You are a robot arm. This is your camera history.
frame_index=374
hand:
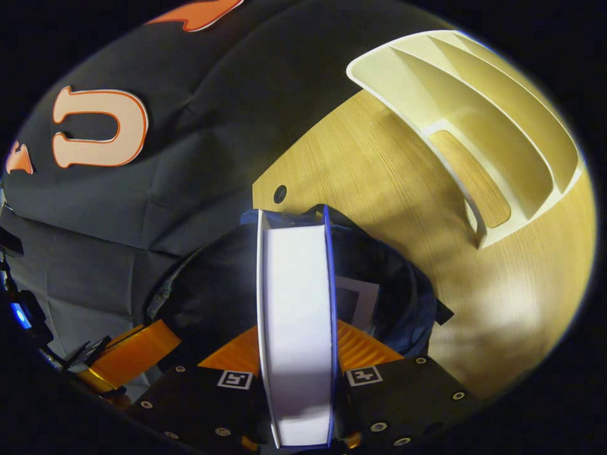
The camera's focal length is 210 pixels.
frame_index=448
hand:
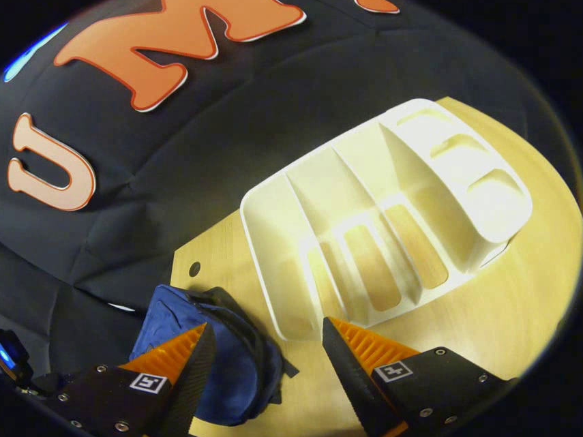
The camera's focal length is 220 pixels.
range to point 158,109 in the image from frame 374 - 27.1 centimetres.
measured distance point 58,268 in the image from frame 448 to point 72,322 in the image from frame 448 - 32.4 centimetres.
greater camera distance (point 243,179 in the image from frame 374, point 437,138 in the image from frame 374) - Point 243,179 in the image from frame 374.
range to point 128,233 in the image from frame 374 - 50.7 centimetres.
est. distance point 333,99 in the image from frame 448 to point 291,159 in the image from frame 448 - 20.7 centimetres.
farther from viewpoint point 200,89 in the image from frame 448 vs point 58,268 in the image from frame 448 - Point 58,268 in the image from frame 448.
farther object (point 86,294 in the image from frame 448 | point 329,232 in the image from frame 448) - Point 86,294 in the image from frame 448.
